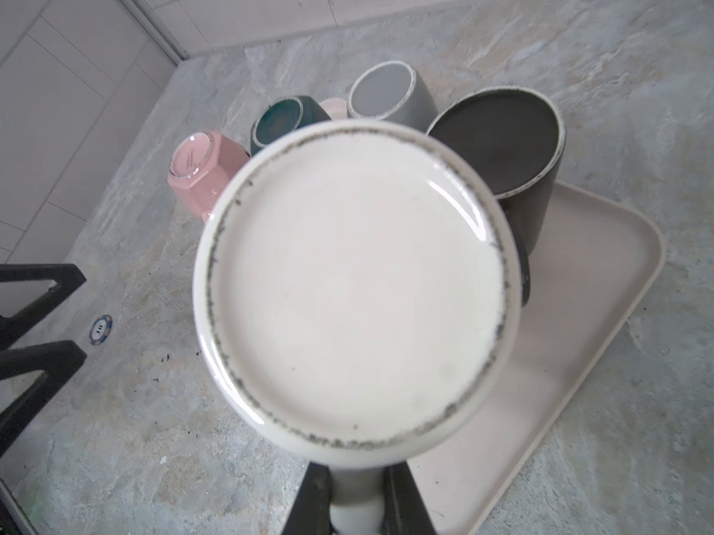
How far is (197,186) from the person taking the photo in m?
0.263

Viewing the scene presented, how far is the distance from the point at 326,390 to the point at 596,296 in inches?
9.22

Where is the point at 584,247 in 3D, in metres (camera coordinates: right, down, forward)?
(0.173, -0.013, 0.229)

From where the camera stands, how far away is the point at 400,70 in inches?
8.87

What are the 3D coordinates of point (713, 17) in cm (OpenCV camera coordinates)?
(29.8, -19.6, 26.8)

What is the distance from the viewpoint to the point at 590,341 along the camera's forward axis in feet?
0.668

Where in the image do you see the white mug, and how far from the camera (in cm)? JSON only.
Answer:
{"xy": [352, 286], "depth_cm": 6.4}

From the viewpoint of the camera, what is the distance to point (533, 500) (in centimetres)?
18.3

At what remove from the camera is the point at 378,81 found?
0.761 feet

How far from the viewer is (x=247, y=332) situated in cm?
6.1

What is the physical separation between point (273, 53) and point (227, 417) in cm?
52.7

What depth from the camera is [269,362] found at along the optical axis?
2.38 inches

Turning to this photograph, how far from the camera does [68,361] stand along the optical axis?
0.154 metres

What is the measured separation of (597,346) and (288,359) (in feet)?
0.743

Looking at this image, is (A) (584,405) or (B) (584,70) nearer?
(A) (584,405)

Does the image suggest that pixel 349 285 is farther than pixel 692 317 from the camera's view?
No

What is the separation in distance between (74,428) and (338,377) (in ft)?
1.619

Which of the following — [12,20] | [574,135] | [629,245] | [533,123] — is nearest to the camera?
[533,123]
